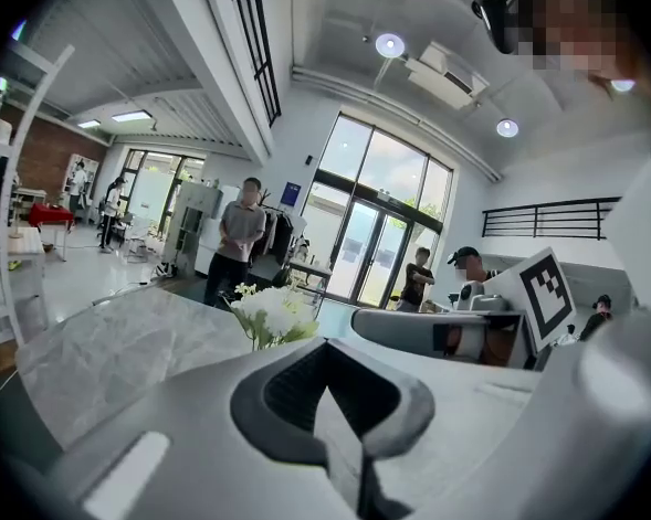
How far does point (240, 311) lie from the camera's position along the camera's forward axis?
0.793ft

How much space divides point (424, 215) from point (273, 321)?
4459 millimetres

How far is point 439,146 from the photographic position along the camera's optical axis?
3.325 m

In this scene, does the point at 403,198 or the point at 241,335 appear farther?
the point at 403,198

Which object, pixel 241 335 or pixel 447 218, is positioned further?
pixel 447 218

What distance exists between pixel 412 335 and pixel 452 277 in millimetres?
4720

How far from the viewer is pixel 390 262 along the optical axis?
12.360ft

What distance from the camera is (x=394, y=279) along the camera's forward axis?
3.730 meters

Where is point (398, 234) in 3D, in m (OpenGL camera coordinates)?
(1.720, 0.596, -3.736)

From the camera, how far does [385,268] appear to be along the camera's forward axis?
3.763 metres

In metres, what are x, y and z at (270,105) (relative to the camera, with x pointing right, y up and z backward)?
(-1.057, 2.968, -2.416)

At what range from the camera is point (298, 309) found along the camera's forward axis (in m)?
0.245

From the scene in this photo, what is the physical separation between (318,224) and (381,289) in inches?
82.22

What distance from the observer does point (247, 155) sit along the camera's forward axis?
2.870 meters

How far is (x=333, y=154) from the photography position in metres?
3.378

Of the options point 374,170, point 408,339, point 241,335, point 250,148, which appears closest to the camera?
point 408,339

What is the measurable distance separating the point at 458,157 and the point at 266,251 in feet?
17.394

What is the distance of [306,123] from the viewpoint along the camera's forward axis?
118.06 inches

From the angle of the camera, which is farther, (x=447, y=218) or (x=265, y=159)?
(x=447, y=218)

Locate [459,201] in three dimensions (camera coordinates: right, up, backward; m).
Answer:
(3.467, 1.506, -3.525)

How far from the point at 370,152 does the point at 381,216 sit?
1.581m

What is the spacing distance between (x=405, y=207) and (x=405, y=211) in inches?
4.17

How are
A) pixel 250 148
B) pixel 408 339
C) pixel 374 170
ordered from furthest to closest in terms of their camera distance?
1. pixel 374 170
2. pixel 250 148
3. pixel 408 339
